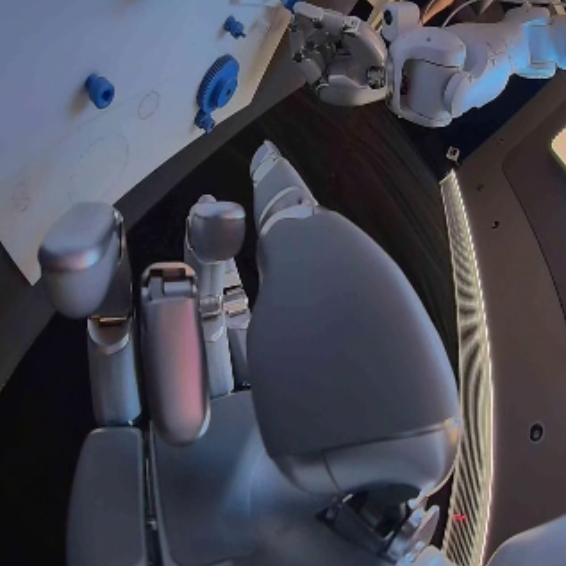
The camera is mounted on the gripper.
In camera coordinates, pixel (352, 190) has a depth of 4.0 ft.
Pixel (470, 343) has a depth from the camera of 4.5 ft.
The distance from pixel (482, 286) to pixel (450, 250) is 1.4 ft.
From where the picture was taken, pixel (320, 111) is about 4.4 ft away.
From pixel (236, 33) to pixel (320, 111) it is 4.5 ft.
The distance between the lens and pixel (193, 116) is 0.8 ft.
Comparing pixel (236, 33) with pixel (450, 250), the nearer to the camera is pixel (236, 33).
